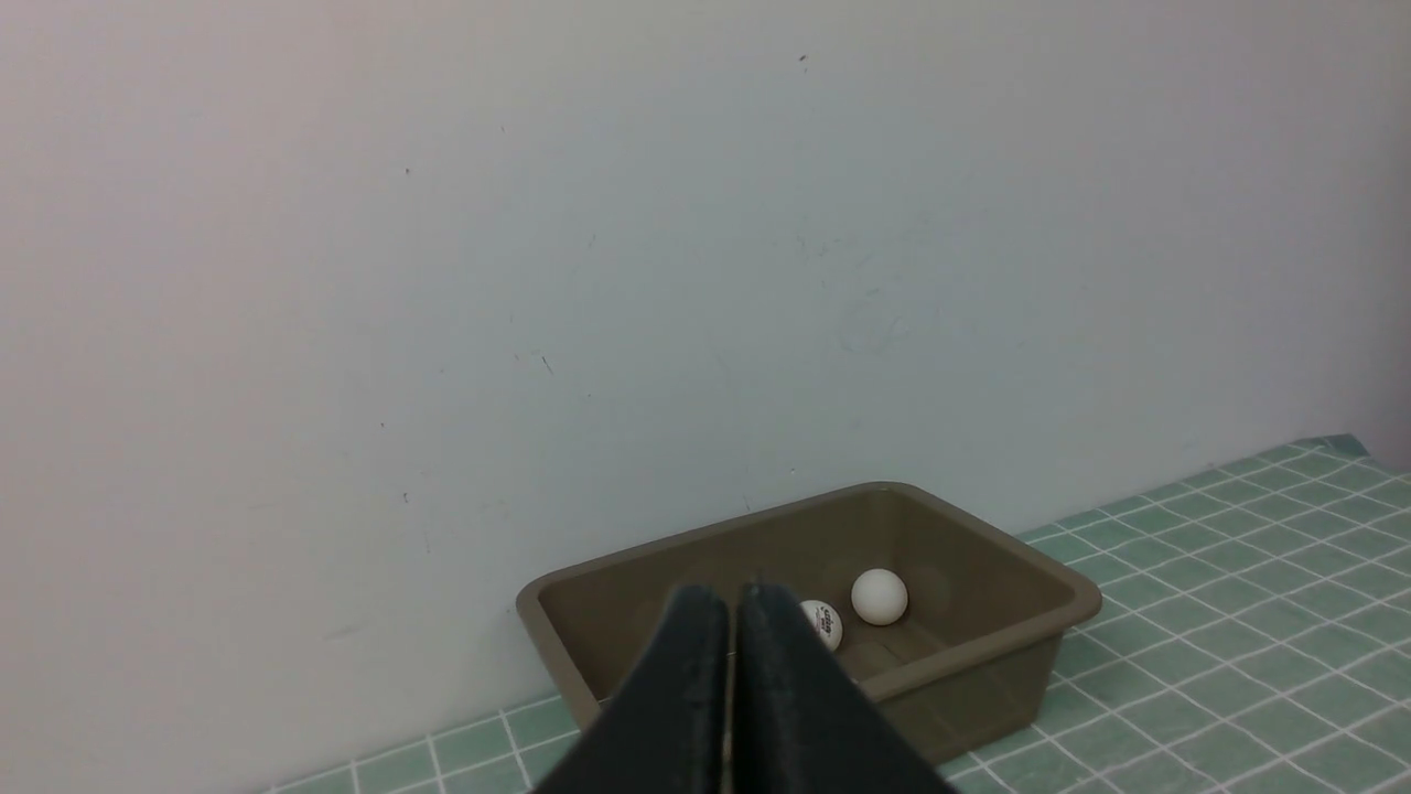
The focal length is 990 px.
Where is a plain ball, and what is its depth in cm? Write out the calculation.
Position in the image: (879, 591)
Edge pixels: (855, 580), (903, 612)
Size in pixels = sqrt((903 - 855)^2 + (612 - 580)^2) = 58 px
True size ≈ 4.0 cm
Depth = focal length * true size / size in pixels = 990 * 4.0 / 58 = 68.3 cm
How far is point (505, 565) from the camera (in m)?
0.667
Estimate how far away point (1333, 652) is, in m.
0.653
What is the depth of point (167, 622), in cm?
58.7
